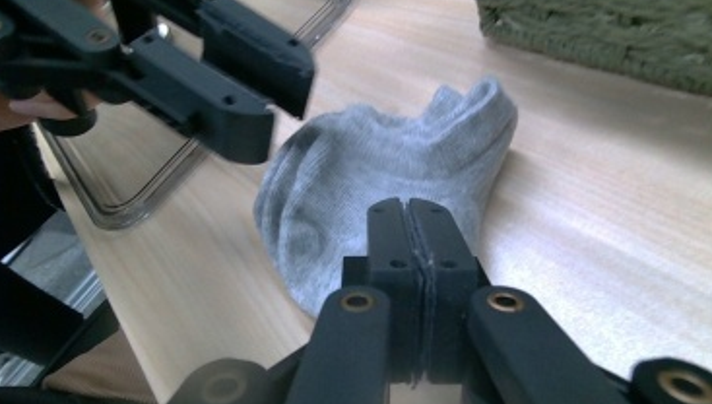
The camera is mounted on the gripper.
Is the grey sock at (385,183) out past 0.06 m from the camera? yes
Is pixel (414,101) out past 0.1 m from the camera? yes
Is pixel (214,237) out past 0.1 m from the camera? yes
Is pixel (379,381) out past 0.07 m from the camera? no
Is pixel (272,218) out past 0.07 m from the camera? yes
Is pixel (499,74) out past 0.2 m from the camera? no
